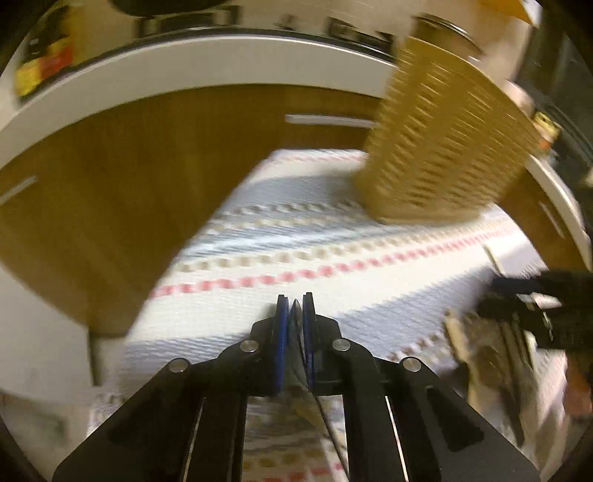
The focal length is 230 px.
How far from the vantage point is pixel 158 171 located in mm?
231

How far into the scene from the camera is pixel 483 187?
0.524 ft

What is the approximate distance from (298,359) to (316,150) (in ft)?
0.674

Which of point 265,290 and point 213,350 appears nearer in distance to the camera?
point 213,350

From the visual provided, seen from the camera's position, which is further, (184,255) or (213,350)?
(184,255)

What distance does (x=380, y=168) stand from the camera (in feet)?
0.540

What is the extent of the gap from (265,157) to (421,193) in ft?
0.641

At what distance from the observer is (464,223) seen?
20.8 centimetres

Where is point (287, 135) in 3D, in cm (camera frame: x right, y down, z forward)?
(-1.0, -13.5, 25.7)

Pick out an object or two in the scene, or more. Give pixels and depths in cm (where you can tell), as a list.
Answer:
- clear plastic spoon (296, 322)
- white counter (184, 62)
- striped mat (334, 259): 15.5 cm

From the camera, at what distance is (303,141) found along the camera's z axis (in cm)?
27.1

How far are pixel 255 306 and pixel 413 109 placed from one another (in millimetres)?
160

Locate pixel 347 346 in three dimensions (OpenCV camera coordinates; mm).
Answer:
(19, 38, 78)

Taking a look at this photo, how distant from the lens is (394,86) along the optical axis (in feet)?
0.409

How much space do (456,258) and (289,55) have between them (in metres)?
0.248

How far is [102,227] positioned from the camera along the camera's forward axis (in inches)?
9.76

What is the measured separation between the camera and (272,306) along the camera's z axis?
0.427ft

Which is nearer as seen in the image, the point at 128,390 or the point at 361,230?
the point at 128,390
